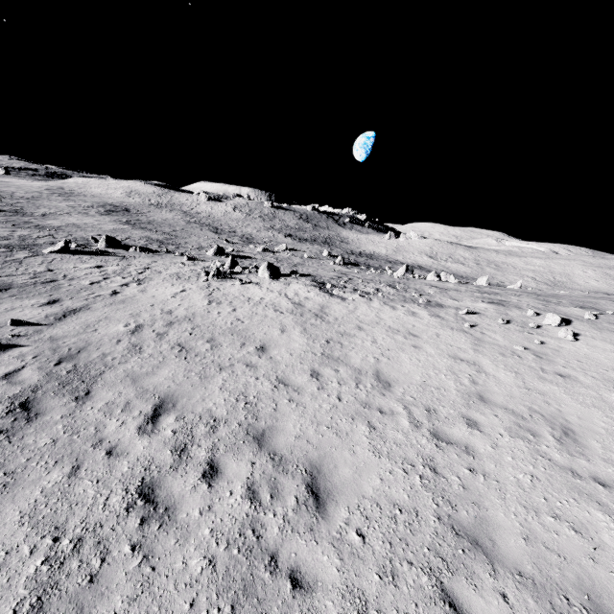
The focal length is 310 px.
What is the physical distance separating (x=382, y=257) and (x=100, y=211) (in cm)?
5859

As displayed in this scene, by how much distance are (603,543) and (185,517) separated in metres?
6.48

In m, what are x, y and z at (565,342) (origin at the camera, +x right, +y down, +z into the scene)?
(9.52, 1.32, 11.30)

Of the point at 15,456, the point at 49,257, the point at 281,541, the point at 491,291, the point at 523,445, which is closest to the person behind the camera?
the point at 281,541

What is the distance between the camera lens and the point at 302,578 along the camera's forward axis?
13.5ft

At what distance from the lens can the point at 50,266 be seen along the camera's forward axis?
67.7ft

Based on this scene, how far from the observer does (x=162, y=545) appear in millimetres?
4367

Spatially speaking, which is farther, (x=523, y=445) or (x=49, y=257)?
(x=49, y=257)

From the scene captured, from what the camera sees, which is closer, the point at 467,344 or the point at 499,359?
the point at 499,359

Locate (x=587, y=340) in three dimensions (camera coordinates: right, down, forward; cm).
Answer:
(1045, 123, 1144)

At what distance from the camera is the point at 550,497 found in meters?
5.46

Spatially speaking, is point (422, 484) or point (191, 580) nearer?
point (191, 580)

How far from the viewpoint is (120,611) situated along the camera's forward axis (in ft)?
12.0

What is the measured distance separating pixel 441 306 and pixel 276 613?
14609 millimetres

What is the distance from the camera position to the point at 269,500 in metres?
5.16

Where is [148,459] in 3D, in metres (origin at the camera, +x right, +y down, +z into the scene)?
(-2.98, 2.86, 5.77)

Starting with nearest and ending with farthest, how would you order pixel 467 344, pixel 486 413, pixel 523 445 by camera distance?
pixel 523 445 < pixel 486 413 < pixel 467 344

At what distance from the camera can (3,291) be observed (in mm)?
14531

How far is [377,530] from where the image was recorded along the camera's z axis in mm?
4777

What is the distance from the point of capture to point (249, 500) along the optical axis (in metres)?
5.13

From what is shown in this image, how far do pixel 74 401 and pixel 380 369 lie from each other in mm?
8046

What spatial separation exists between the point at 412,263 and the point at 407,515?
64726 mm

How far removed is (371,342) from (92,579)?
9279 mm
